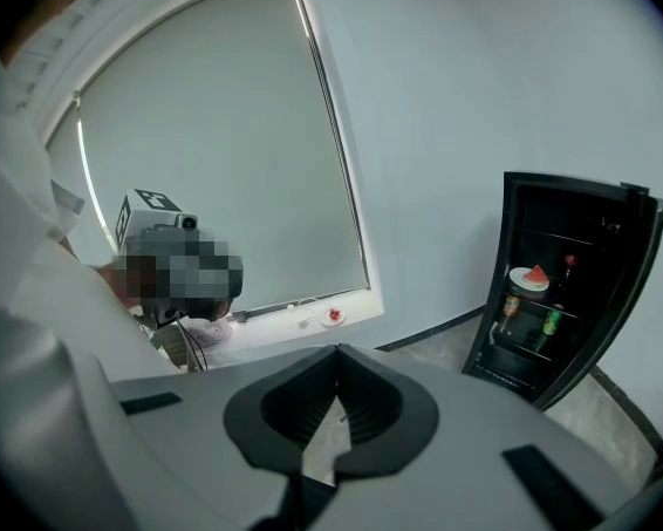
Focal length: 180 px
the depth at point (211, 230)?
88.5 centimeters

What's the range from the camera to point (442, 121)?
55.9 centimeters

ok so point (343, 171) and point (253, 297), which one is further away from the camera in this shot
Point (253, 297)

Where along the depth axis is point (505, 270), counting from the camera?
39.8 centimeters

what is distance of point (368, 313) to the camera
94.7 centimeters

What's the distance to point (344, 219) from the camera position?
92.4 centimeters

